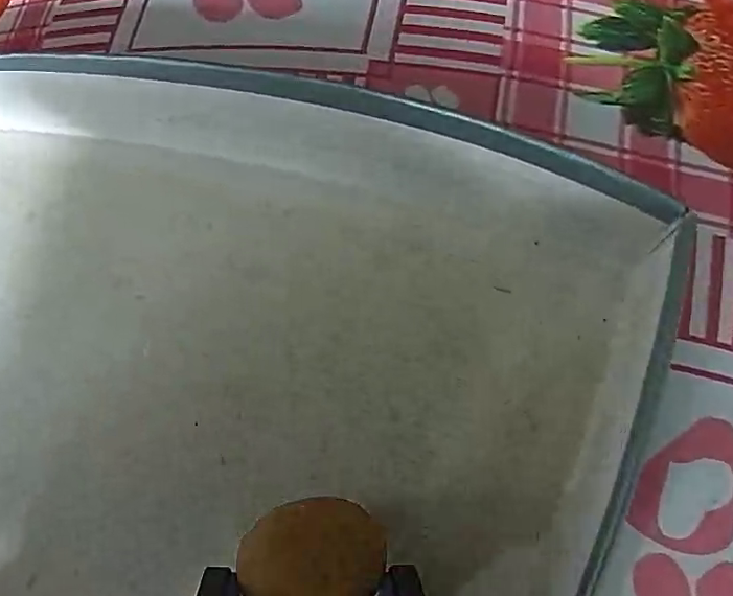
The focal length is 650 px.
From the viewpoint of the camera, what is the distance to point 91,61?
11.9 cm

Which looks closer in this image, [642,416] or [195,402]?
[642,416]

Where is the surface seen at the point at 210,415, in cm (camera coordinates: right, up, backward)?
(-3.3, -2.5, -13.2)

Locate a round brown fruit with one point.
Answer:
[310, 554]

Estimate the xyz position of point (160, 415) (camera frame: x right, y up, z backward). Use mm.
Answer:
(-45, -25, -133)

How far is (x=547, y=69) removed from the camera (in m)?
0.142

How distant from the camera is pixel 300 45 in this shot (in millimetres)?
152

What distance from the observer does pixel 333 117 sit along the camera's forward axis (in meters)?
0.115

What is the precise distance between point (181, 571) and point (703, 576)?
4.47 inches

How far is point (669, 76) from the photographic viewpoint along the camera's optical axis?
137 mm

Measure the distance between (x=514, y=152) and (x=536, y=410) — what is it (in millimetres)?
51

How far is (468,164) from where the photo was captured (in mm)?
115

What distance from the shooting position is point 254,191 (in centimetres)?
14.1

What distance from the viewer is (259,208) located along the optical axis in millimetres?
140

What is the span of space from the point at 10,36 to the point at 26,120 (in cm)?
4.6

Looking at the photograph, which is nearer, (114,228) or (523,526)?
(523,526)

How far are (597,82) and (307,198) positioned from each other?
73 millimetres

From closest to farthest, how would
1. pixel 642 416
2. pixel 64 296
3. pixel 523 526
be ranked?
pixel 642 416 → pixel 523 526 → pixel 64 296
